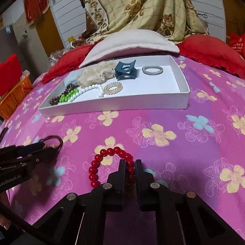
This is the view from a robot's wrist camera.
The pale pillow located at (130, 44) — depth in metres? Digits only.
0.384
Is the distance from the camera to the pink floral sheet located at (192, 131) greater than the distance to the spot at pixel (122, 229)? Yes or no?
Yes
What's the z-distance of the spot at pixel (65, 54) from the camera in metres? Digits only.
0.547
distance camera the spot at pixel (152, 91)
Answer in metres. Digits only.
0.223
